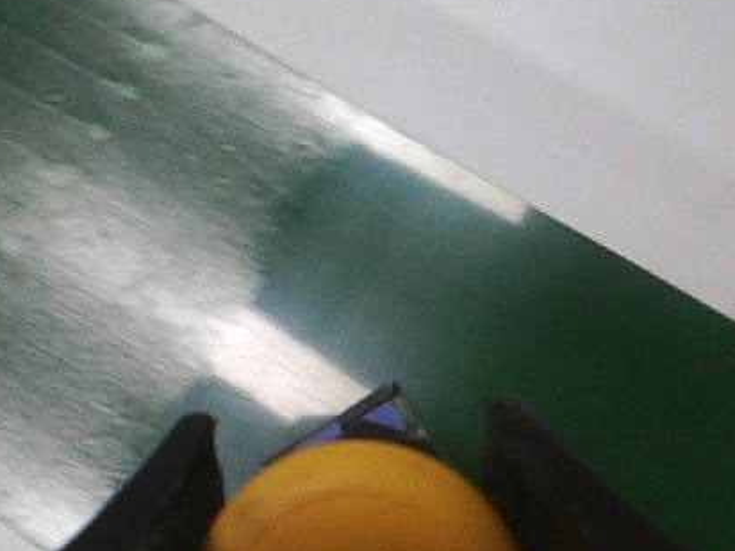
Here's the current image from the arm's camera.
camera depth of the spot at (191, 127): 251 mm
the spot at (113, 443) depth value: 235 mm
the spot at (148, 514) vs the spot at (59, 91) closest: the spot at (148, 514)
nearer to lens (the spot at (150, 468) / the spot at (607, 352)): the spot at (150, 468)
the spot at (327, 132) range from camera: 250 mm
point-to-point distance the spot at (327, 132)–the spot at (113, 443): 103 mm
